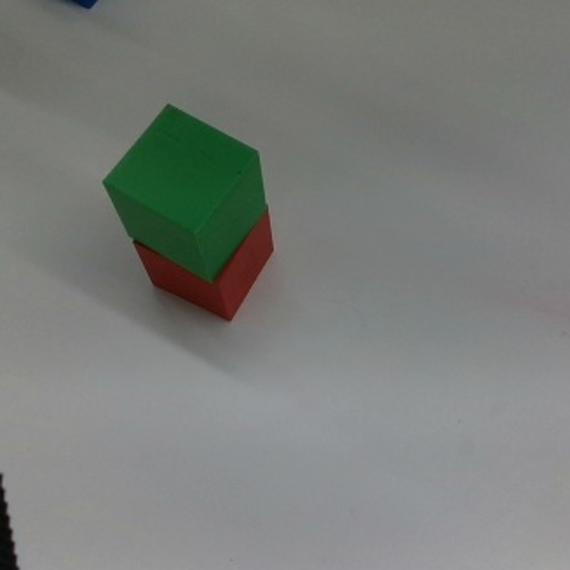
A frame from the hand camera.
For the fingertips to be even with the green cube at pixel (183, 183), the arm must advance 23.7cm.
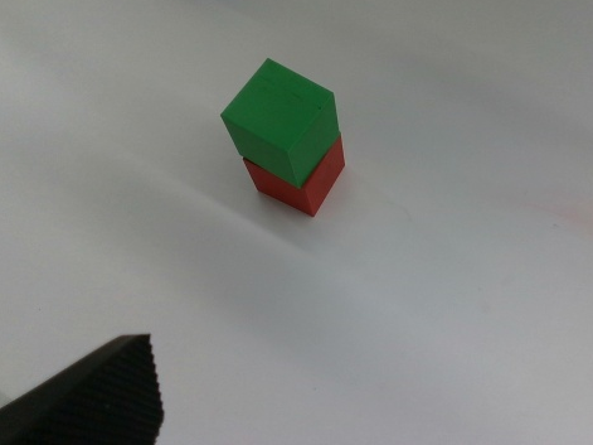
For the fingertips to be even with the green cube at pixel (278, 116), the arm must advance 23.6cm.
